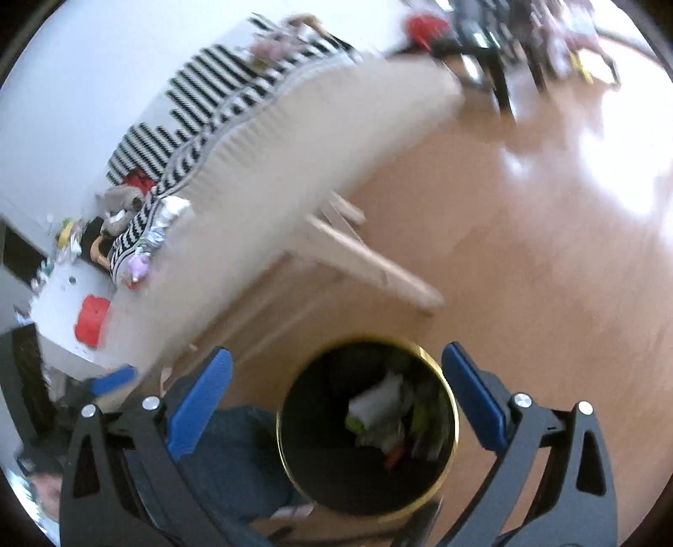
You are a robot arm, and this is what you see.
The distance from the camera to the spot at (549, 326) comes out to 41.0 centimetres.
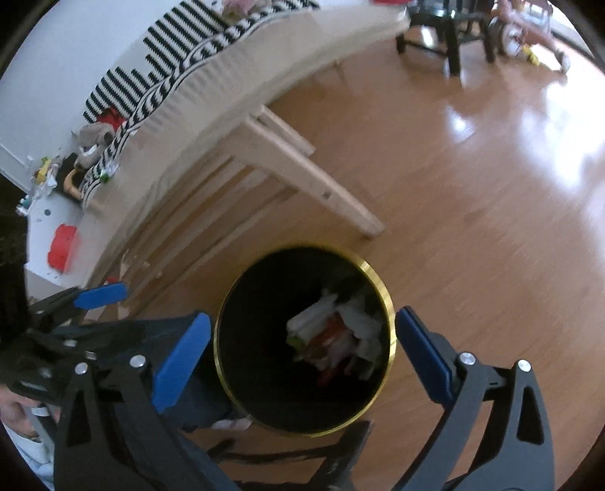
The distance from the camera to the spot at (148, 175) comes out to 17.8 centimetres.
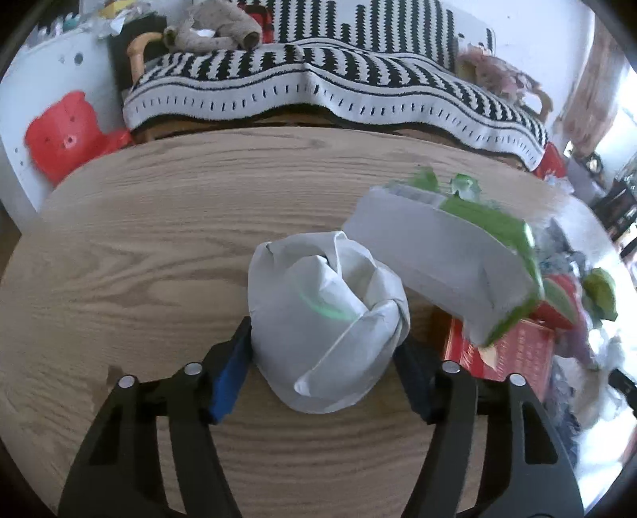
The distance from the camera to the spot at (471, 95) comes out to 64.0 centimetres.
